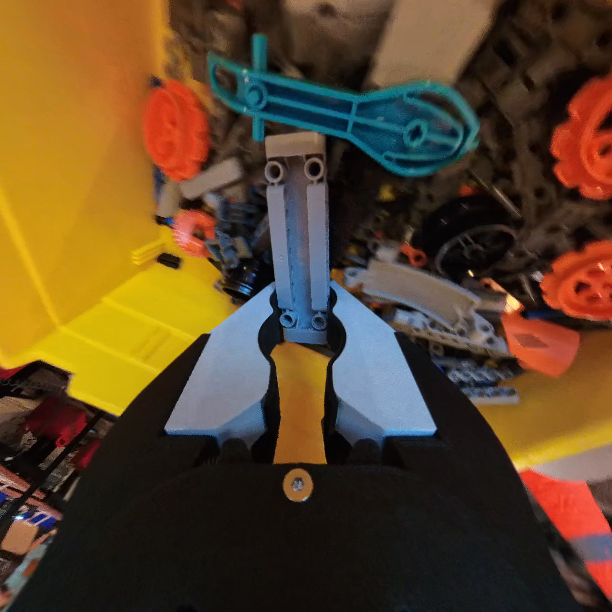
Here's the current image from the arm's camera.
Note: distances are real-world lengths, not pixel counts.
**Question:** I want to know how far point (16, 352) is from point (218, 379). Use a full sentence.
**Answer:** Point (218, 379) lies at a distance from point (16, 352) of about 124 millimeters.

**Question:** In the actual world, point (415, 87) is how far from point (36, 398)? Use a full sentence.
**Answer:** The vector from point (415, 87) to point (36, 398) has a length of 3886 millimeters.

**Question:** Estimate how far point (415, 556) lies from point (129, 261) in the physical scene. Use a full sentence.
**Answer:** Measured in 3D, the distance from point (129, 261) to point (415, 556) is 192 millimeters.

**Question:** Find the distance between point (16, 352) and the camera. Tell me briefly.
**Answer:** The image puts point (16, 352) at a depth of 125 millimeters.

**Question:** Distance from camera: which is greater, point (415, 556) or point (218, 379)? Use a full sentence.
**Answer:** In terms of distance to the camera, between point (415, 556) and point (218, 379) the larger belongs to point (218, 379).

